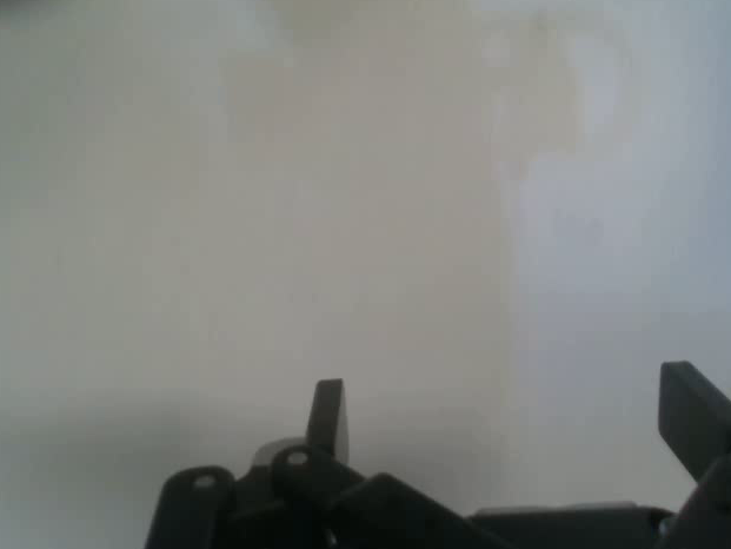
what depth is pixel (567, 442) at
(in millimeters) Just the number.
336

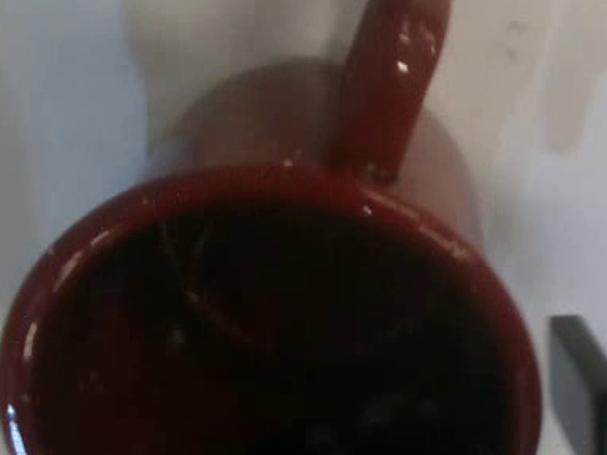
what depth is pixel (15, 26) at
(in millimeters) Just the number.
238

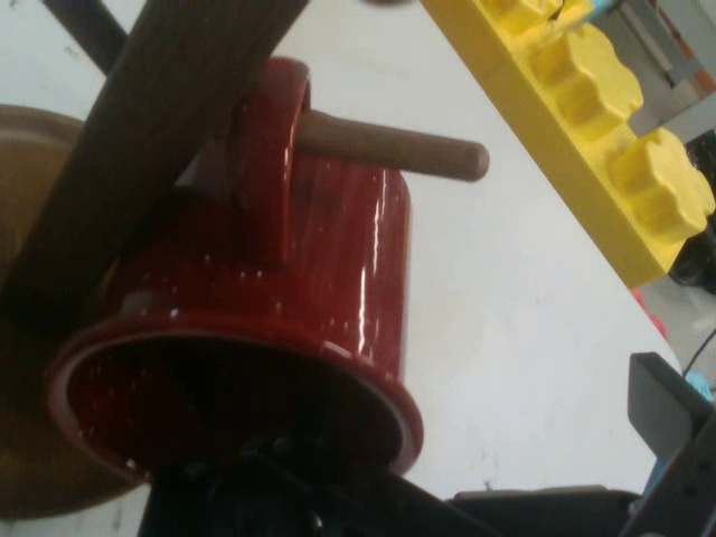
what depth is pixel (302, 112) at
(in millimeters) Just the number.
157

